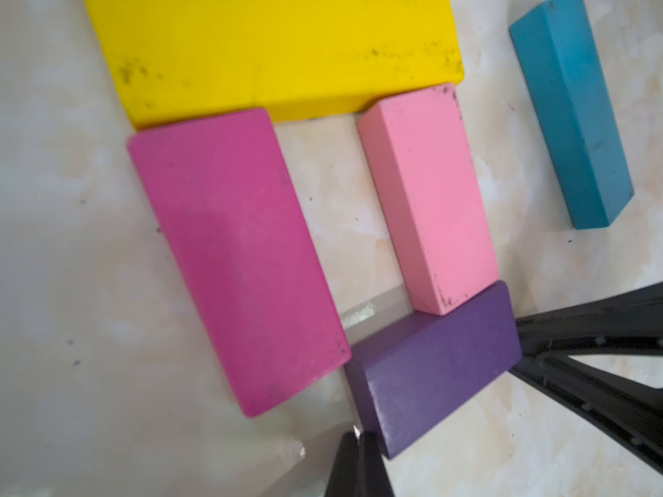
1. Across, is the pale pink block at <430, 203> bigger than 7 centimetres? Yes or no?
No
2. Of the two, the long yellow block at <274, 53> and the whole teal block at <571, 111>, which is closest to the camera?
The long yellow block
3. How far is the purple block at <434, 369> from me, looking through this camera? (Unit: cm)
9.2 centimetres
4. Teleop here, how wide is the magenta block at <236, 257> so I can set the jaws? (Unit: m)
0.027 metres
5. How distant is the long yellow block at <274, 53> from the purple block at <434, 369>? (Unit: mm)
85 millimetres
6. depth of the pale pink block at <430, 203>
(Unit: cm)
9.0 centimetres
